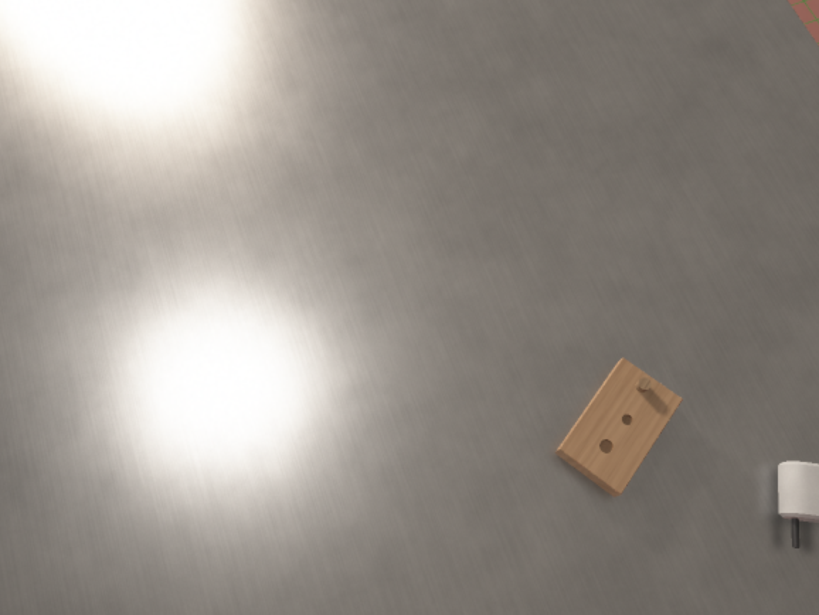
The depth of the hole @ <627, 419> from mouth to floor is 0.4 cm.
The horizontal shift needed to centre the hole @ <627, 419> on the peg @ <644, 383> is 2.4 cm.
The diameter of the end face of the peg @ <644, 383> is 0.8 cm.
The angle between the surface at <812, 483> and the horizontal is 1°.
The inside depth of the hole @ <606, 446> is 0.5 cm.
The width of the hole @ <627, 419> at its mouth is 0.7 cm.
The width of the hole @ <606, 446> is 0.9 cm.
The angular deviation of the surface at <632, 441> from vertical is 90°.
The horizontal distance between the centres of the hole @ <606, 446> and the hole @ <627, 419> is 2.2 cm.
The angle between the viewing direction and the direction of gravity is 18°.
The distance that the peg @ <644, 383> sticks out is 0.9 cm.
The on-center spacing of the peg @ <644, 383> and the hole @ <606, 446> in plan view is 4.6 cm.
